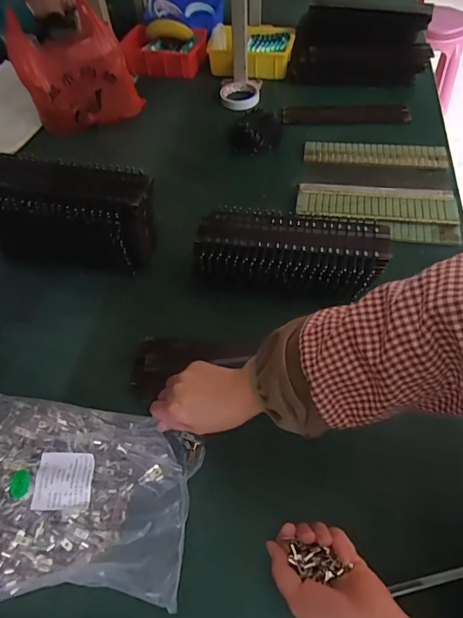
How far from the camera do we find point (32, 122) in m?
0.899

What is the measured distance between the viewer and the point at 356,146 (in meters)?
0.805

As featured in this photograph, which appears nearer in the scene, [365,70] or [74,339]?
[74,339]

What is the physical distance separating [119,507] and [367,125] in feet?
2.697

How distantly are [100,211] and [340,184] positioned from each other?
1.422 ft

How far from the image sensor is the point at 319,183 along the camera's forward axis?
76.1cm

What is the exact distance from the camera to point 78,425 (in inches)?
20.32

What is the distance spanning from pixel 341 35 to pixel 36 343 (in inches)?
38.59

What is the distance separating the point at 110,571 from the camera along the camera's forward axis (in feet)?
1.320

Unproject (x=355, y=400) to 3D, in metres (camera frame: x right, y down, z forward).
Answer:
(0.109, 0.081, 0.366)

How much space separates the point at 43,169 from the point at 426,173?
65.2 centimetres

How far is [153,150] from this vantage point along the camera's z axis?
0.856 meters

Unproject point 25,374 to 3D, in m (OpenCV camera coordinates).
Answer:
(-0.287, 0.092, 0.580)

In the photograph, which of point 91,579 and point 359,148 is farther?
point 359,148

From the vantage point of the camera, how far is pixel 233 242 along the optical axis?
0.578 meters

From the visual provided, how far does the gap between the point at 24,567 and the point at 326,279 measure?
0.476 m

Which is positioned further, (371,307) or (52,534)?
(52,534)

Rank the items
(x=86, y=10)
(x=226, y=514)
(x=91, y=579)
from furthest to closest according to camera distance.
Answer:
(x=86, y=10) > (x=226, y=514) > (x=91, y=579)

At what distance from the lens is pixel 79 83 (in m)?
0.804

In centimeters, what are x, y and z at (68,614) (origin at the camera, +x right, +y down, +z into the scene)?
(-16.9, 31.7, 43.1)

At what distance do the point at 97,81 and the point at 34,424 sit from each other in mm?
659

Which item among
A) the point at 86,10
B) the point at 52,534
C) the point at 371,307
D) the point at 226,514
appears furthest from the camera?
the point at 86,10

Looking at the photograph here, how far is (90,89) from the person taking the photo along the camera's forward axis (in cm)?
81.6
